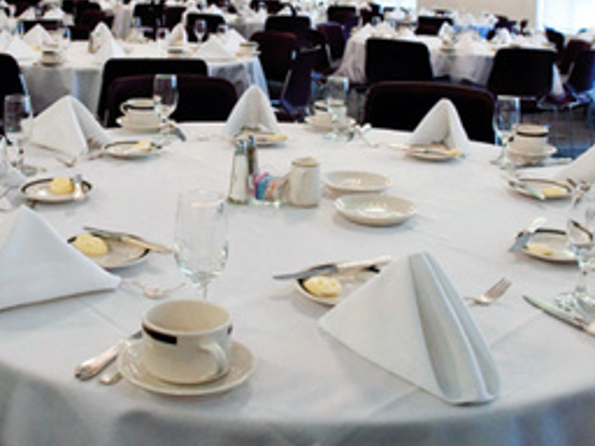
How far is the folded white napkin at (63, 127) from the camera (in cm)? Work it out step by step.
Opposite edges: (29, 143), (85, 105)
Actual span across the view ≈ 22.6 cm
Span in the image = √((85 - 29)² + (143 - 105)²) = 68 px
Focal length ≈ 860 px
Depth = focal length · actual span / span in the image = 860 · 22.6 / 68 = 285.8 cm
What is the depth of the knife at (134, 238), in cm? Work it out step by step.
Opposite edges: (84, 227), (173, 250)
Actual span across the view ≈ 21.7 cm
Span in the image = √((173 - 84)² + (250 - 227)²) = 92 px
Depth = focal length · actual span / span in the image = 860 · 21.7 / 92 = 202.8 cm
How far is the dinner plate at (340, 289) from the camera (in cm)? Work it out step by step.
Opposite edges: (294, 284), (371, 279)
Actual span across the view ≈ 16.0 cm
Span in the image = √((371 - 294)² + (284 - 279)²) = 77 px
Depth = focal length · actual span / span in the image = 860 · 16.0 / 77 = 178.7 cm
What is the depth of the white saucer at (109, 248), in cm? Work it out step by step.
Opposite edges: (69, 243), (150, 253)
Actual span across the view ≈ 18.2 cm
Span in the image = √((150 - 69)² + (253 - 243)²) = 82 px
Depth = focal length · actual span / span in the image = 860 · 18.2 / 82 = 190.9 cm
